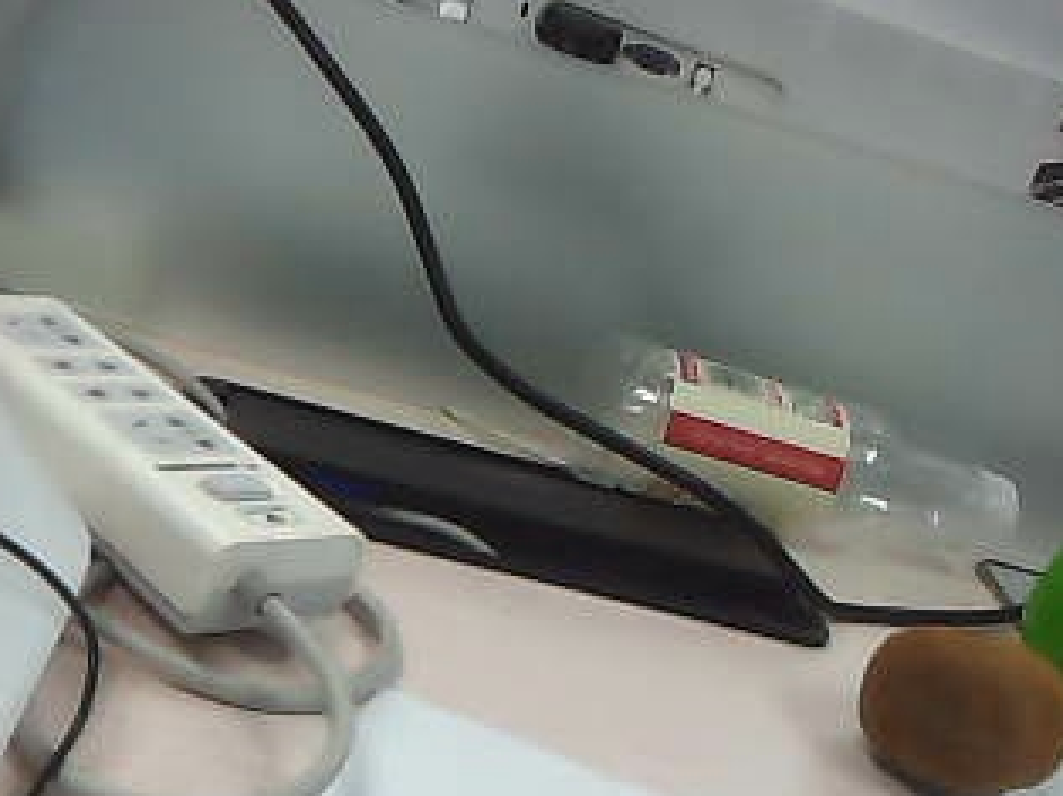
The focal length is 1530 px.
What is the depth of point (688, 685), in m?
0.538
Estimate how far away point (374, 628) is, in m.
0.505
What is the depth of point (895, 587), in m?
0.677
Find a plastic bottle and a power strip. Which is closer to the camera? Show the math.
Plastic bottle: pixel (814, 462), depth: about 65.4 cm
Power strip: pixel (211, 536), depth: about 43.5 cm
Comparison: 43.5 < 65.4
Closer: power strip
